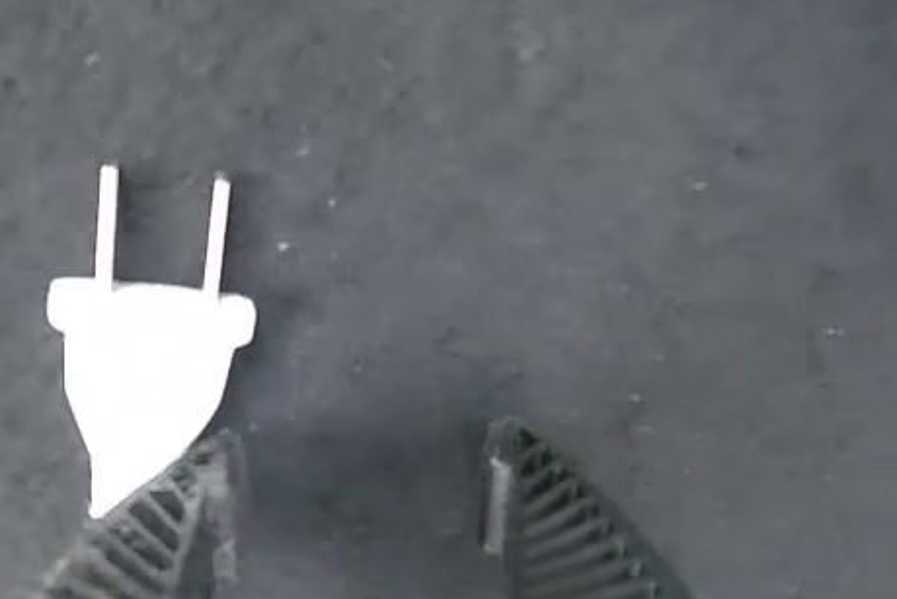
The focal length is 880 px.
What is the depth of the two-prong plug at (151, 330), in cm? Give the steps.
Real size: about 2.4 cm
Endpoints: (64, 349), (255, 309)
Size in pixels = sqrt((255 - 64)^2 + (349 - 309)^2) = 195 px
Depth = focal length * real size / size in pixels = 880 * 2.4 / 195 = 10.8 cm
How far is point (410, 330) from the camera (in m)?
0.12
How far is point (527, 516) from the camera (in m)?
0.11
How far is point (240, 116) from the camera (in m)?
0.10
